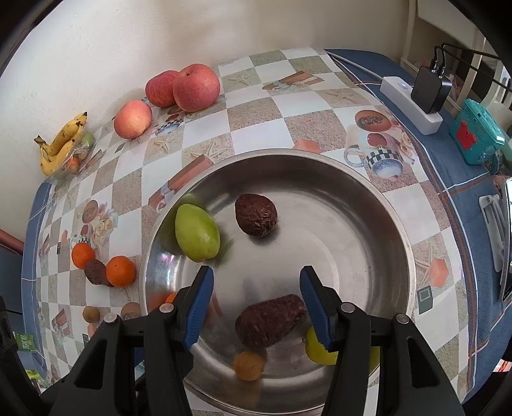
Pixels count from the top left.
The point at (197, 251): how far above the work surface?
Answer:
Approximately 2.3 centimetres.
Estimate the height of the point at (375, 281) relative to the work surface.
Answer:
Approximately 0.0 centimetres.
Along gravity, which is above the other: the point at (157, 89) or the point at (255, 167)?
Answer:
The point at (157, 89).
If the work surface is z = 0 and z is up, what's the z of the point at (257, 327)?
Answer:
Approximately 2.6 centimetres.
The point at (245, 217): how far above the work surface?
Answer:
Approximately 1.9 centimetres.
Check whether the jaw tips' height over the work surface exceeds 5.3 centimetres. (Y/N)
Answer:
N.
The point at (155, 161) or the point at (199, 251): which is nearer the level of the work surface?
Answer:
The point at (155, 161).
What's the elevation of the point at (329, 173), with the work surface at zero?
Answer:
Approximately 1.8 centimetres.
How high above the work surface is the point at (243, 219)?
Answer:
Approximately 1.8 centimetres.
